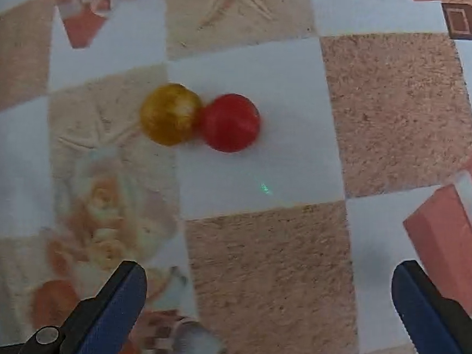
<question>10 mm wide hole, the red tomato at (230, 121) pass or not
True or false?</question>
<answer>False.</answer>
<question>Compute the depth of the checkered counter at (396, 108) in camera coordinates. Tell me briefly.</question>
<answer>The checkered counter is at a depth of 126 mm.</answer>
<question>Estimate, in the real 3D scene, the distance from the checkered counter to the yellow tomato at (170, 113). Answer in a sentence.</question>
<answer>A string stretched from the checkered counter to the yellow tomato at (170, 113) would measure 87 mm.</answer>
